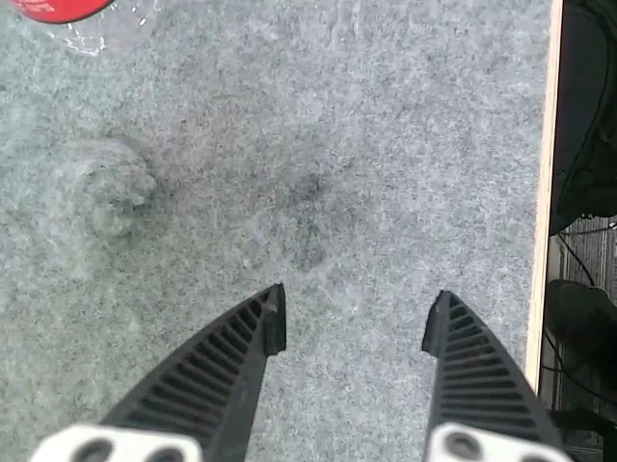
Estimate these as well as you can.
distance camera to pixel (420,141): 20.5 cm
pixel (64,384) camera range: 20.3 cm
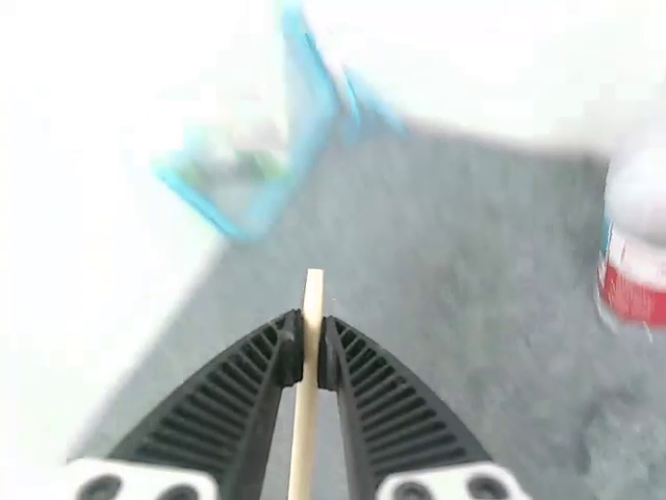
distance camera to pixel (305,47): 54.5 cm
pixel (401,30) camera range: 44.9 cm
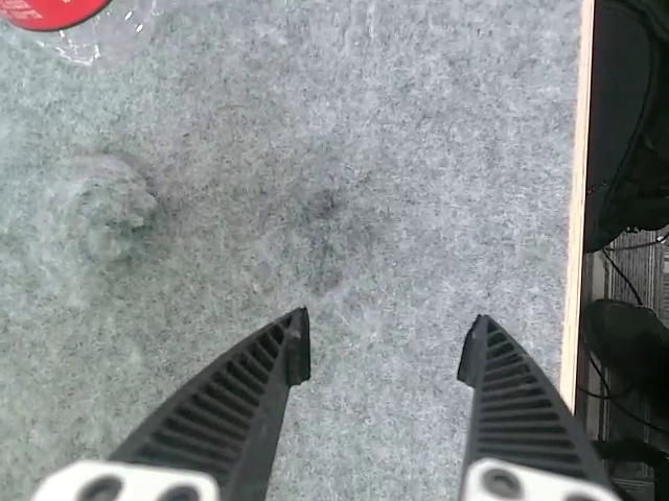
distance camera to pixel (283,484): 19.5 cm
pixel (338,477) camera range: 19.4 cm
